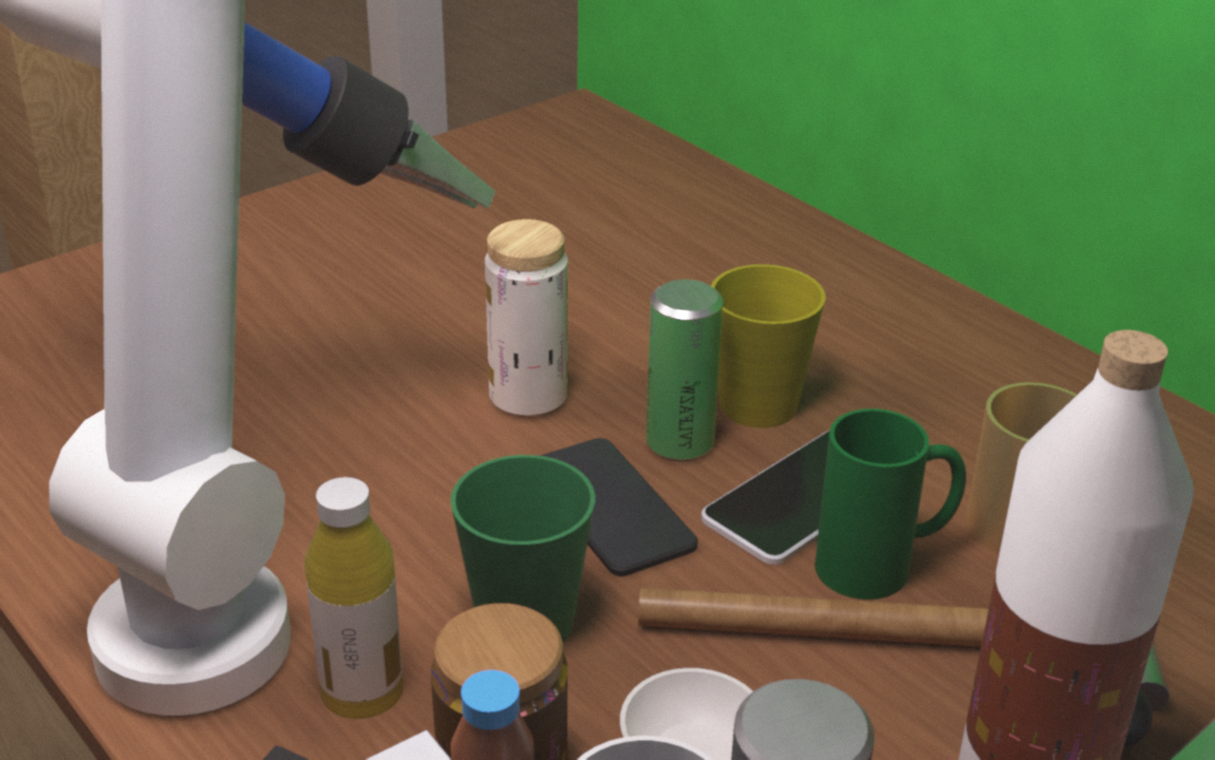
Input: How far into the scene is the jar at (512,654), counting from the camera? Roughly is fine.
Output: Approximately 35 in.
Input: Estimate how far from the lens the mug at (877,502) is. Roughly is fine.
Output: Approximately 41 in.
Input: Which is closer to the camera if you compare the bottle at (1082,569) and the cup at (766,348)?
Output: The bottle.
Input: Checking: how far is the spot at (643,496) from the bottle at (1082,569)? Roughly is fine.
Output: Approximately 16 in.
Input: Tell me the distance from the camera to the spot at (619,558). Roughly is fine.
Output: Approximately 43 in.
